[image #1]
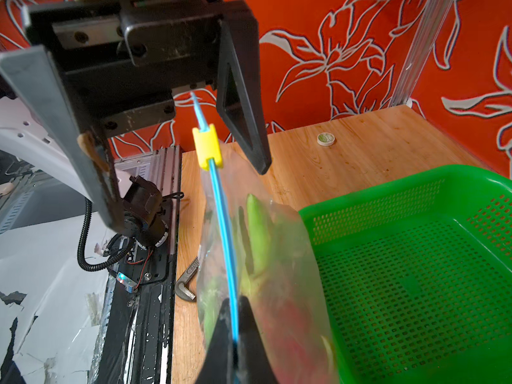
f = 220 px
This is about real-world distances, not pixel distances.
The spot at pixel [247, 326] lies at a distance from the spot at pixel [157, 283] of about 40.6cm.
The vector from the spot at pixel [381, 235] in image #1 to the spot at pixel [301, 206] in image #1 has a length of 15.9cm.
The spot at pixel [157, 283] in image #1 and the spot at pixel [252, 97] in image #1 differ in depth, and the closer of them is the spot at pixel [252, 97] in image #1.
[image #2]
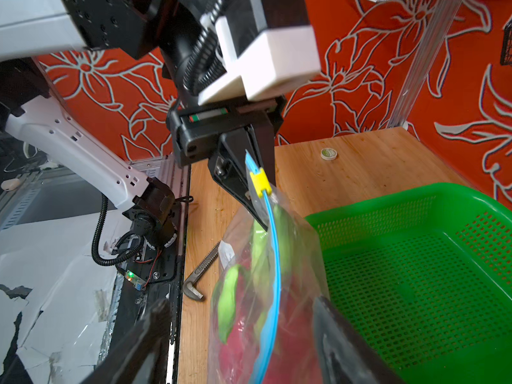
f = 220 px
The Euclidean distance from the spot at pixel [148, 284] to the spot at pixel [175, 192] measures 24.2cm.
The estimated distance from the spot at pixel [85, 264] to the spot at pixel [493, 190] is 96.4cm.
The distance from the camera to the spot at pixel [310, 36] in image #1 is 56.0cm.
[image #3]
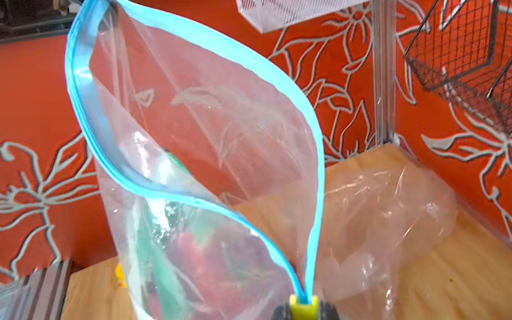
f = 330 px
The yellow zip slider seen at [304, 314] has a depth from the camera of 8.9cm.
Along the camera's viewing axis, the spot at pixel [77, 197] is 67.3cm out.
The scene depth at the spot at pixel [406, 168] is 67.8cm.
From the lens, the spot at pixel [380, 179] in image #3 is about 67.1cm away.
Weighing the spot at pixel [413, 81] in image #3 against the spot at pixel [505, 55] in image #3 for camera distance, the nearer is the spot at pixel [505, 55] in image #3.
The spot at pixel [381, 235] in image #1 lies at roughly 44.8cm from the camera.
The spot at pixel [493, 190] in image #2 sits 55.3cm from the camera.
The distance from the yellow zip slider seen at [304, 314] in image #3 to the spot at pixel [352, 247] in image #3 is 51.3cm.
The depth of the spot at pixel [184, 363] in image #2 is 34.6cm.
